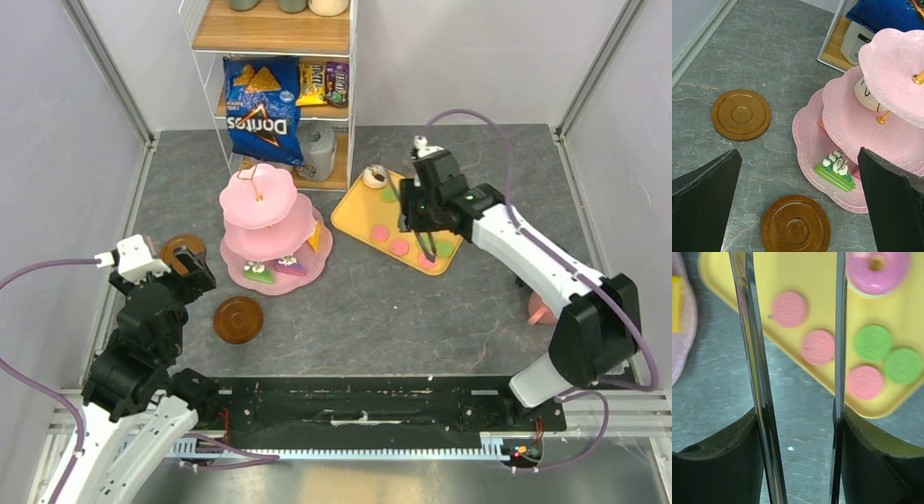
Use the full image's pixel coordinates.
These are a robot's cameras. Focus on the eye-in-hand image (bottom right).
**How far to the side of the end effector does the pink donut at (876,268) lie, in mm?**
78 mm to the right

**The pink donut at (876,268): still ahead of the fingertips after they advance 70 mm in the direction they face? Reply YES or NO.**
YES

